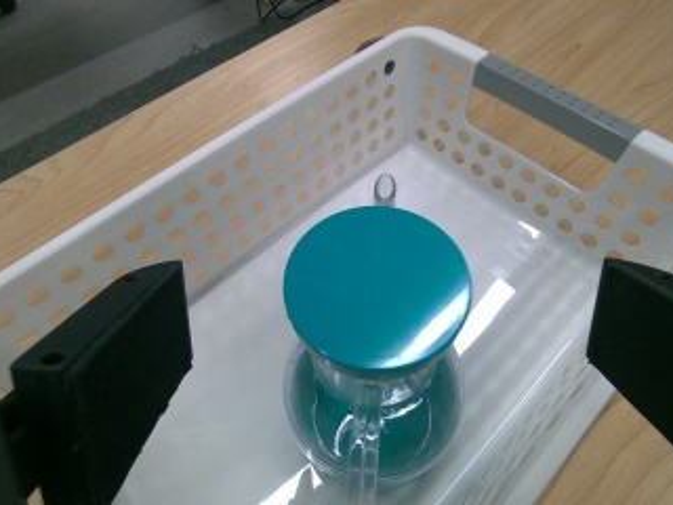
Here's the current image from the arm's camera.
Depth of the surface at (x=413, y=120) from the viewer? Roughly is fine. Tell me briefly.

The surface at (x=413, y=120) lies at roughly 28 cm from the camera.

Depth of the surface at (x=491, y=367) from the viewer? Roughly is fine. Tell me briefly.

The surface at (x=491, y=367) lies at roughly 21 cm from the camera.

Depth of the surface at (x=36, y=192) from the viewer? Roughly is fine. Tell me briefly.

The surface at (x=36, y=192) lies at roughly 29 cm from the camera.

